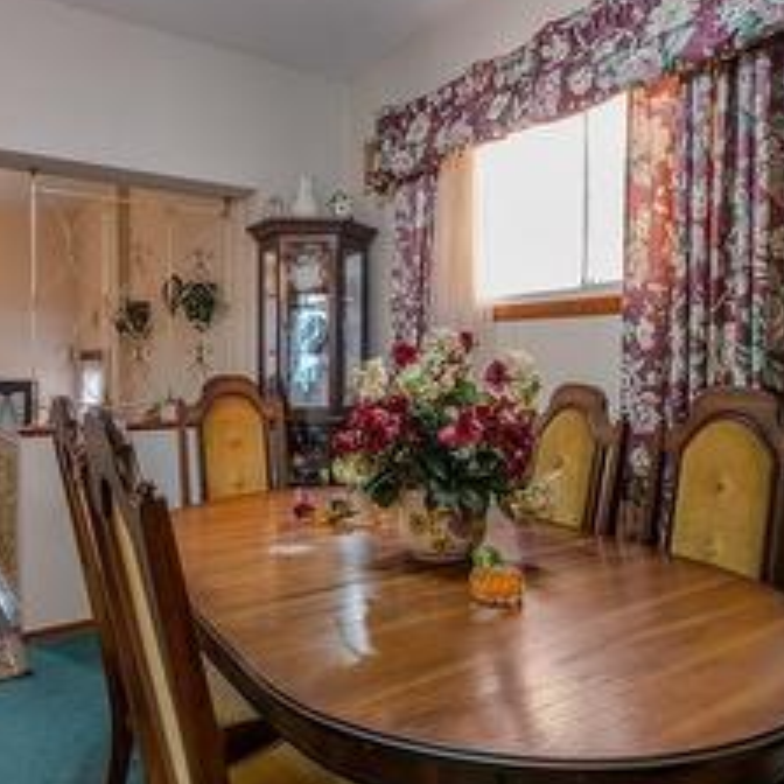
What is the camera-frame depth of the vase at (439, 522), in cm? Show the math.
Opposite edges: (394, 526), (486, 526)
Physical span across the line of sight ≈ 20.3 cm
Span in pixels = 486 − 394 = 92 px
Focal length ≈ 750 px
Distance = focal length × physical span ÷ span in pixels = 750 × 20.3 ÷ 92 = 165.5 cm
